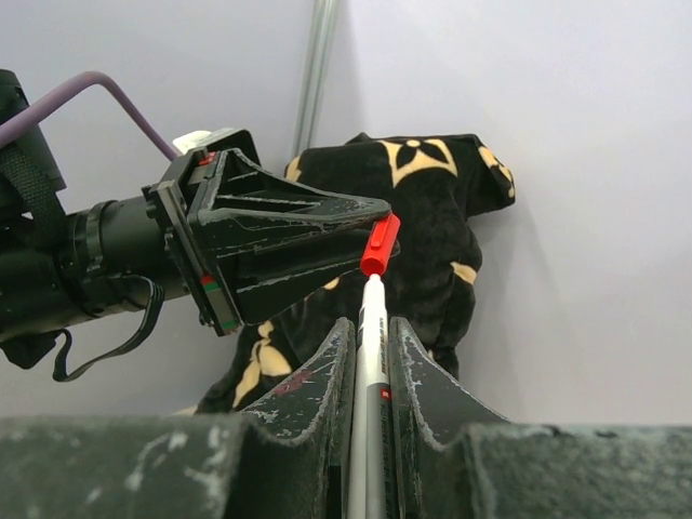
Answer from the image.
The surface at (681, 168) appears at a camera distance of 61.7 cm.
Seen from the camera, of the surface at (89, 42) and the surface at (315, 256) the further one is the surface at (89, 42).
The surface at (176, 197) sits 20.9 cm from the camera.
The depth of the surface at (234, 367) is 74.0 cm.
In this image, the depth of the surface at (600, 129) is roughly 67.7 cm.
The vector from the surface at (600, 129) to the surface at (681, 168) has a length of 12.7 cm.
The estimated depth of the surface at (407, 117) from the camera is 86.5 cm.
